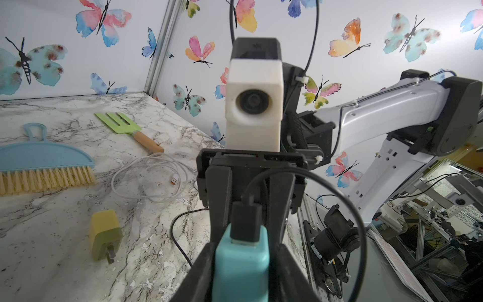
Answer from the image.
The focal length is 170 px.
The gap from the gripper tips to the teal charger at 241,264 is around 0.03 metres.
The straight-line distance between the gripper tips and the blue brush is 0.37 metres.
From the hand's current position, the yellow charger at 104,232 is to the left.
The gripper's remaining advance to be level with the yellow charger at 104,232 is 0.09 metres.
